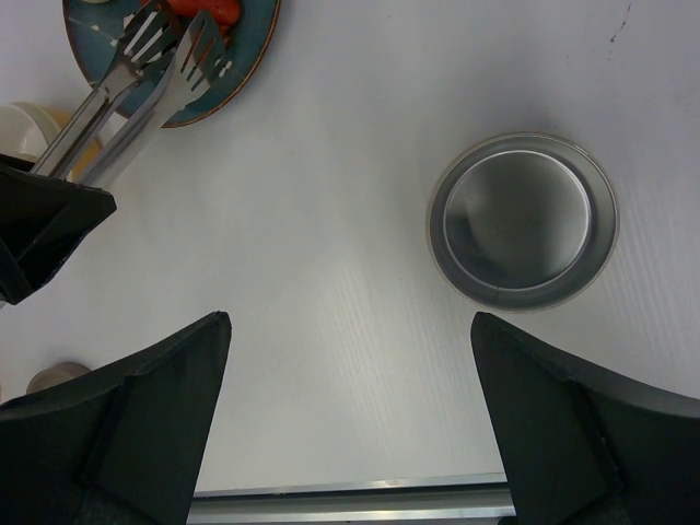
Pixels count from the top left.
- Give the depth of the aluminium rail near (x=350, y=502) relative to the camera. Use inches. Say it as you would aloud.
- fifteen inches
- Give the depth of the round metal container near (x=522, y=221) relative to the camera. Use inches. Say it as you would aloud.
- twelve inches
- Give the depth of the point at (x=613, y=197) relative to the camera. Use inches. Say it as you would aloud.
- eleven inches
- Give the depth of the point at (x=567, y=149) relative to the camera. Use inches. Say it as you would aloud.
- eleven inches
